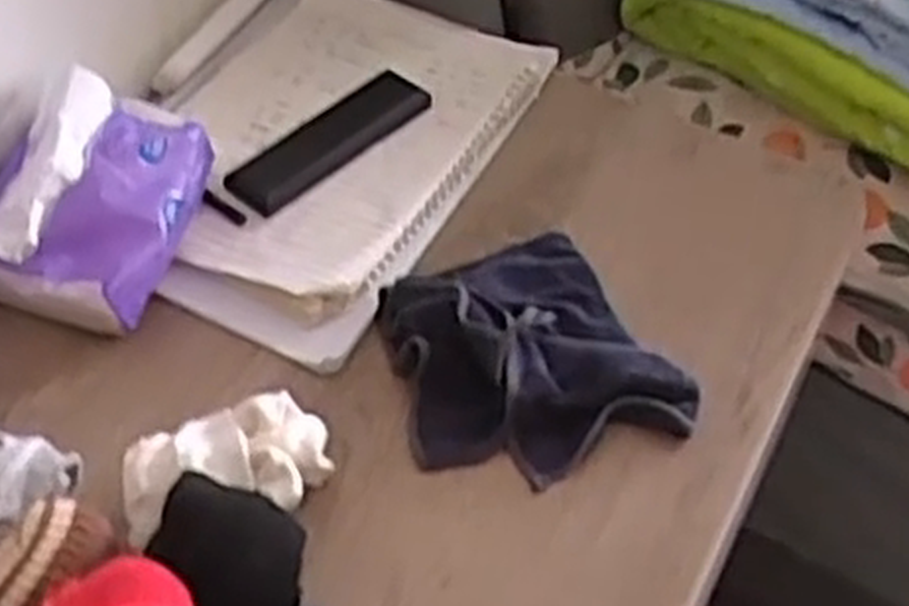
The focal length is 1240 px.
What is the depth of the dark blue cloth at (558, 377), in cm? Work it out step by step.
Endpoints: (416, 463), (692, 376)
Real size ~ 15.3 cm
Size in the image = sqrt((692 - 416)**2 + (463 - 376)**2) = 289 px
Distance from the camera = focal length * real size / size in the image = 1240 * 15.3 / 289 = 65.6 cm
